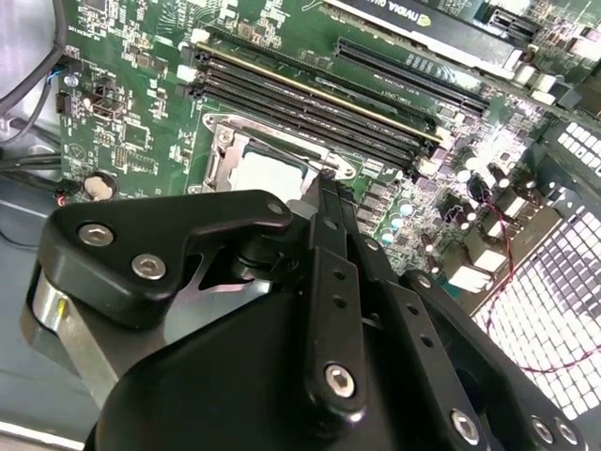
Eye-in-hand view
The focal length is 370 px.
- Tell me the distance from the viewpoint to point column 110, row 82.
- about 22.6 centimetres
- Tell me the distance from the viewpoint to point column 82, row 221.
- about 7.4 centimetres
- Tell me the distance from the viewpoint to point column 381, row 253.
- about 12.2 centimetres
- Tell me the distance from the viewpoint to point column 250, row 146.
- about 23.5 centimetres
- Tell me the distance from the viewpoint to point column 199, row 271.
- about 9.6 centimetres
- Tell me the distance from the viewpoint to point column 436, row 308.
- about 10.7 centimetres
